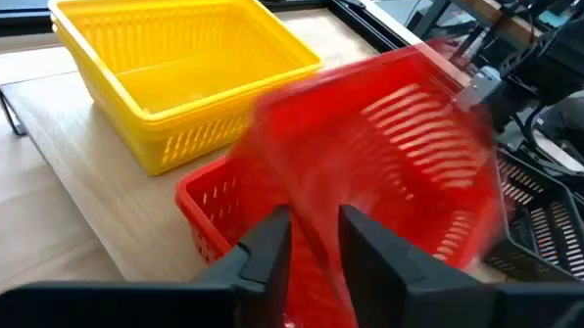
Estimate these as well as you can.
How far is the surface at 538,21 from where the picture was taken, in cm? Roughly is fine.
I'd estimate 133 cm.
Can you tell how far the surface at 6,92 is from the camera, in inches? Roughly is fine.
Roughly 9 in.
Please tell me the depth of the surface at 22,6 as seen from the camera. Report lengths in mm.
Its depth is about 326 mm.
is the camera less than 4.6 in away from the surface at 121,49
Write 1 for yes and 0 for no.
0
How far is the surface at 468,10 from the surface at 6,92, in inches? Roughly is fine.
About 64 in apart.
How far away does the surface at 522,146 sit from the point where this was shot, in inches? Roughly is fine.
About 20 in.
